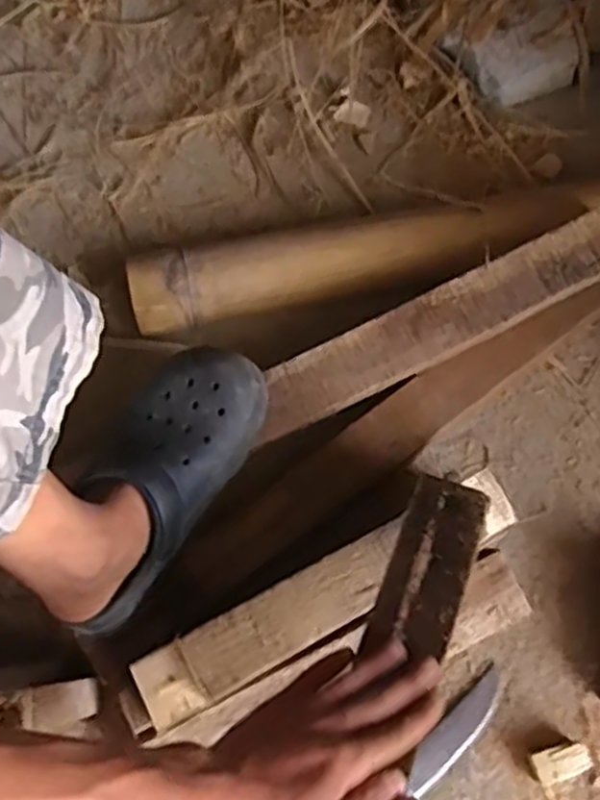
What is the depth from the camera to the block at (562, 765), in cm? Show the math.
Opposite edges: (534, 773), (590, 753)
True span across the view ≈ 5.4 cm
Span in the image = √((590 - 534)² + (773 - 753)²) = 59 px
Focal length ≈ 750 px
Depth = focal length · true span / span in the image = 750 · 5.4 / 59 = 68.6 cm
